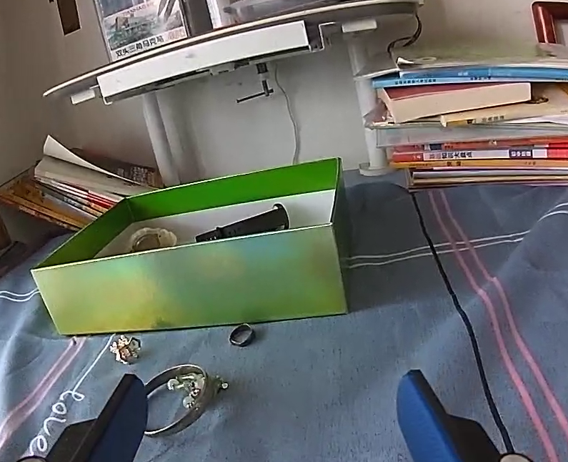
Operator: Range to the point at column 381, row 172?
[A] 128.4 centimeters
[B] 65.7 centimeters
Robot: B
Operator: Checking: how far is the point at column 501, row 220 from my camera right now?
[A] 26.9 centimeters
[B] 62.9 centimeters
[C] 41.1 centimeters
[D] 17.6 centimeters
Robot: C
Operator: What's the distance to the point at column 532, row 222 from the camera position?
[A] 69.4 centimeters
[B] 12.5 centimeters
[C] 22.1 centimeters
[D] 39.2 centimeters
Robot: D
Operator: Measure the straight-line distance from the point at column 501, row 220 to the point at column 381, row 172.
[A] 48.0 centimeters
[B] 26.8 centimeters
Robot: B
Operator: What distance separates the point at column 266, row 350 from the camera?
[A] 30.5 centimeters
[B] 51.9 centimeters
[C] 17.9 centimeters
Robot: A
